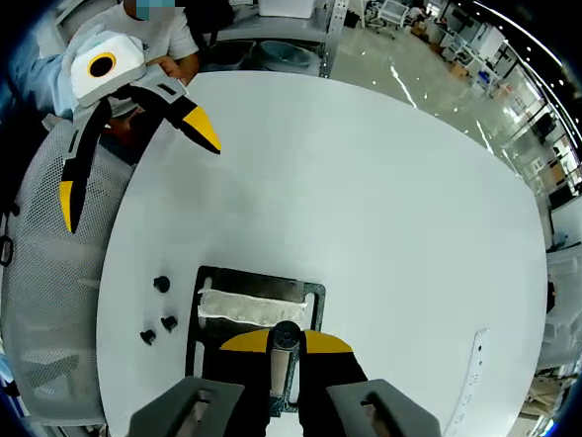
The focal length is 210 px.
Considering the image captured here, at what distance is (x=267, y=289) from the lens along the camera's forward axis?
165 millimetres

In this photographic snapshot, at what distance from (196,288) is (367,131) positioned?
12.68 inches

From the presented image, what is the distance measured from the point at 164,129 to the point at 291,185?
0.233m

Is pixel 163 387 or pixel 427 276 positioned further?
pixel 427 276

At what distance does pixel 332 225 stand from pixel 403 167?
6.23 inches

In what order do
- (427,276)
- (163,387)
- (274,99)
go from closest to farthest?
1. (163,387)
2. (427,276)
3. (274,99)

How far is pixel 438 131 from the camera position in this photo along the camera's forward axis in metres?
0.332

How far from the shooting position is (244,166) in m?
0.254

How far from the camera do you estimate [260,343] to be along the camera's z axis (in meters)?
0.083

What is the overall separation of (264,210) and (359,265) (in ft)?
0.410

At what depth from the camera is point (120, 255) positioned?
19.8 centimetres

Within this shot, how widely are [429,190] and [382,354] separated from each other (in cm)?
24.4

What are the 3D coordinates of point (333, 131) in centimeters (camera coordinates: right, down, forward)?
(6.3, -12.9, 28.8)

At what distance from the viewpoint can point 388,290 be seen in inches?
8.48

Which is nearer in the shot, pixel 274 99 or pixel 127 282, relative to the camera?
pixel 127 282

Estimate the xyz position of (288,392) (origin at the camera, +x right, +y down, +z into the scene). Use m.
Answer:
(-0.002, 0.168, 0.151)

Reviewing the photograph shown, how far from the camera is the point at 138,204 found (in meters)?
0.225

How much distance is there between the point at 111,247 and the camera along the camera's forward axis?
0.200 m

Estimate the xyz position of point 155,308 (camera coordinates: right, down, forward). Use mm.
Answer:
(-153, 101, 184)

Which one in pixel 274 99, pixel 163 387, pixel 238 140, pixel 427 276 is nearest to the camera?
pixel 163 387

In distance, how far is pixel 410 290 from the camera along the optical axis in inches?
8.56

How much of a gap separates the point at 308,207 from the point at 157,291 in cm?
20.2

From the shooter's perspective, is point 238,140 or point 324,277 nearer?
point 324,277
